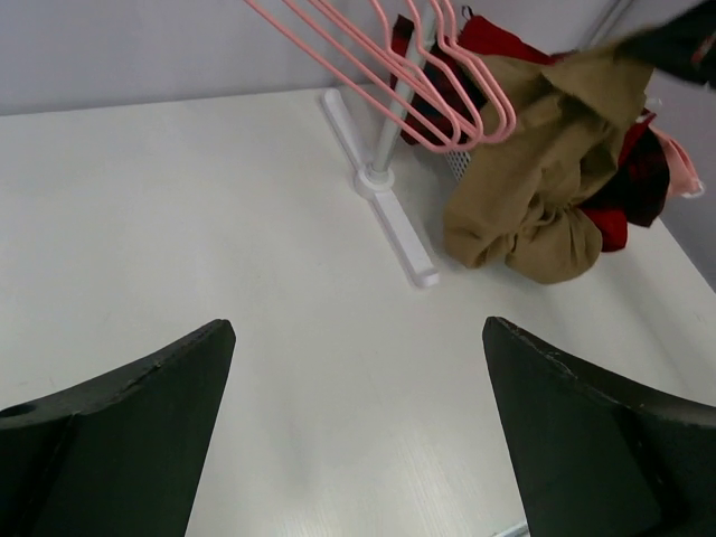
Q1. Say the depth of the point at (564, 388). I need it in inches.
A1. about 3.5 inches

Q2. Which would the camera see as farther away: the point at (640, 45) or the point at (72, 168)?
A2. the point at (72, 168)

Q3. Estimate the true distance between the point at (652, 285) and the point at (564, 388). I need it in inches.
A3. about 29.2 inches

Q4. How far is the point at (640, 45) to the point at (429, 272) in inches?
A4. about 13.4 inches

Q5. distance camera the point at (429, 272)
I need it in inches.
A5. about 23.3 inches

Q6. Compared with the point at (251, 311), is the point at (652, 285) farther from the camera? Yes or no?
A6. yes

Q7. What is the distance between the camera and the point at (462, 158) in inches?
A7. about 26.0 inches

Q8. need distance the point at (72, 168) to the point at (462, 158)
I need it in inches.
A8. about 21.5 inches

